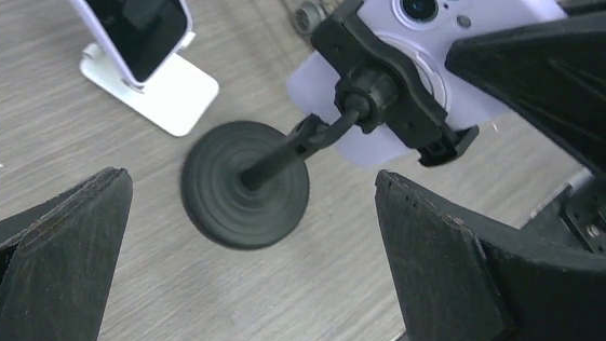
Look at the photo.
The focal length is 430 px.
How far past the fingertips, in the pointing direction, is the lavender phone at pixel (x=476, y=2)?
5.1 cm or so.
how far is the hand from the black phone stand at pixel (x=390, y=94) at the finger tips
I estimate 7.7 cm.
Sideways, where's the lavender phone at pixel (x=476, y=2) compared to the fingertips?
Around 8.3 cm to the right.
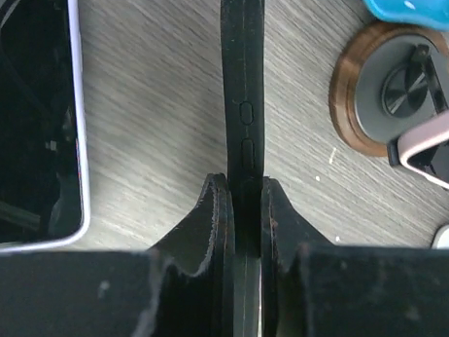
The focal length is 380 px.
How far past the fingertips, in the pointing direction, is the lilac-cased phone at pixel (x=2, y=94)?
3.5 cm or so.
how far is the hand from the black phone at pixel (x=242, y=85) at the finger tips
I estimate 5.1 cm.
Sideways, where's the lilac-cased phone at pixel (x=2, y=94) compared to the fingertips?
Around 10.3 cm to the left.
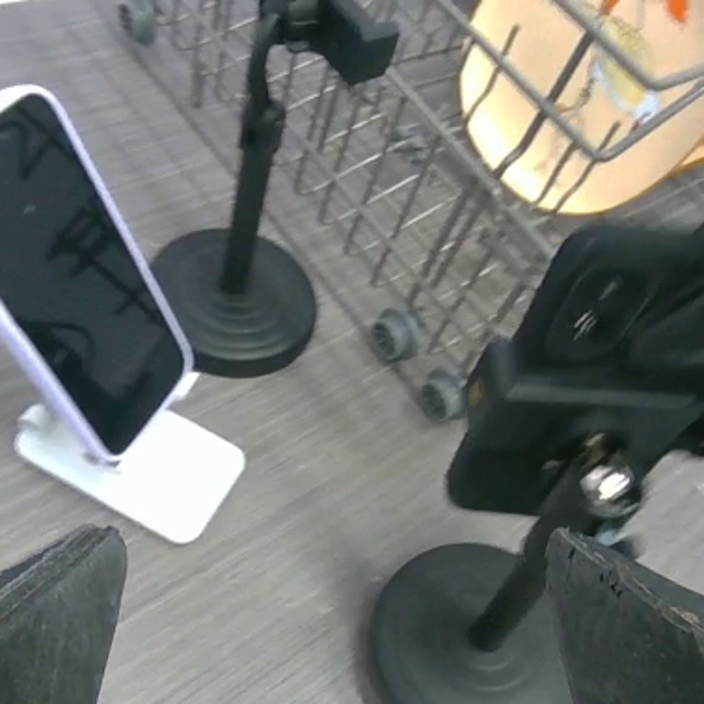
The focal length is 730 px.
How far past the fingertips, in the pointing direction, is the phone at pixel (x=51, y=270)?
15.9 cm or so.
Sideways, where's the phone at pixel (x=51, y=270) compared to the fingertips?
Around 11.4 cm to the left.
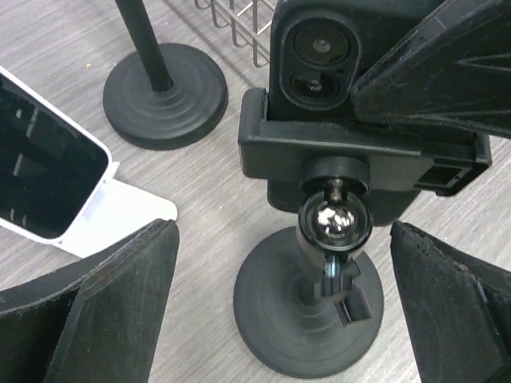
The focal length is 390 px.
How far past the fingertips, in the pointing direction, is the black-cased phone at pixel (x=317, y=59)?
2.1 cm or so.
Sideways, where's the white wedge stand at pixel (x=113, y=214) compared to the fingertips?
Around 13.8 cm to the left.
